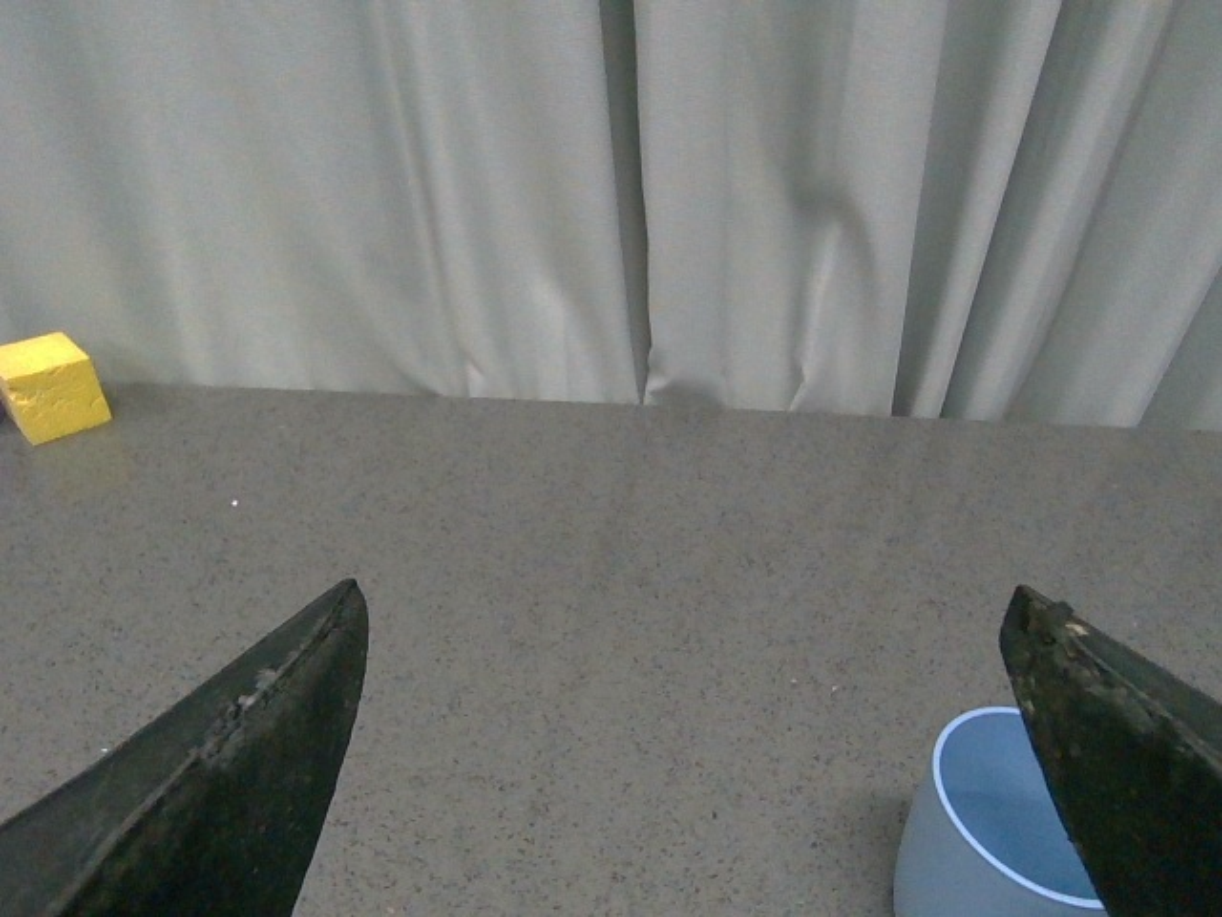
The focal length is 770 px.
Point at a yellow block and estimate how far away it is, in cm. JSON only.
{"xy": [50, 386], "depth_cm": 58.3}
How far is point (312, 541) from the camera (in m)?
0.516
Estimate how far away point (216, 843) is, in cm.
6.7
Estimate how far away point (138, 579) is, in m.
0.474
